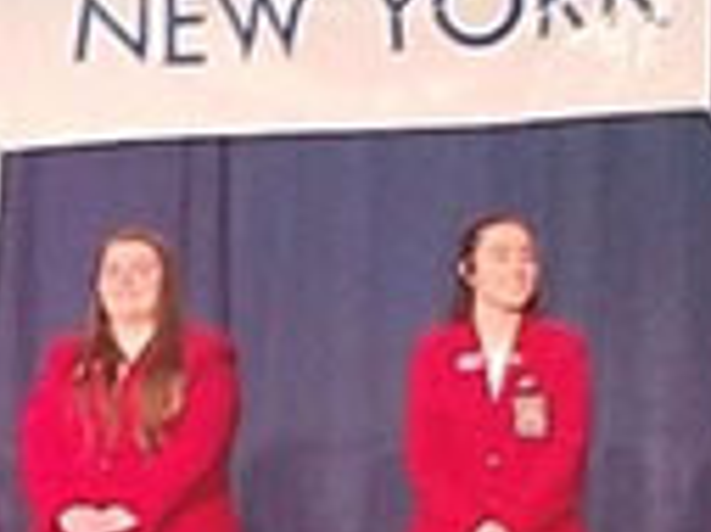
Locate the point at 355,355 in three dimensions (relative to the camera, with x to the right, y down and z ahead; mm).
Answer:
(0, 189, 8420)

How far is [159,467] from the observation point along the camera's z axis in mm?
6061

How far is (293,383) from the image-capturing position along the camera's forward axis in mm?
8465

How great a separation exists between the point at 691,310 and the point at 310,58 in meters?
0.96

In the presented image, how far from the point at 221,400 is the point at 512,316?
466 millimetres

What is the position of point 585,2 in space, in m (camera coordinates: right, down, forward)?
(0.43, -0.50, 7.59)

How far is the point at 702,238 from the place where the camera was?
8.05 metres

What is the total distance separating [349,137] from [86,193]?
1.96ft

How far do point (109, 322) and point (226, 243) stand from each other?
2.39 m

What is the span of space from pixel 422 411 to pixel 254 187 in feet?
8.00

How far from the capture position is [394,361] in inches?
330

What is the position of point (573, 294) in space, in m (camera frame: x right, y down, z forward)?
(0.44, 0.06, 8.20)

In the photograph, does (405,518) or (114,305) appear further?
(405,518)

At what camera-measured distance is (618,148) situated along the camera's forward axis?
817 centimetres

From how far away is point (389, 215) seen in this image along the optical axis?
27.8 feet

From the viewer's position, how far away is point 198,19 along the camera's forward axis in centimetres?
786

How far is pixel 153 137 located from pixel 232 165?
0.75 m

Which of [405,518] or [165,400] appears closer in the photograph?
[165,400]

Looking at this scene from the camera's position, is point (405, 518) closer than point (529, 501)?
No

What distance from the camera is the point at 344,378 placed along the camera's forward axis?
8423 mm

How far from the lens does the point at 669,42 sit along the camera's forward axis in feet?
24.6
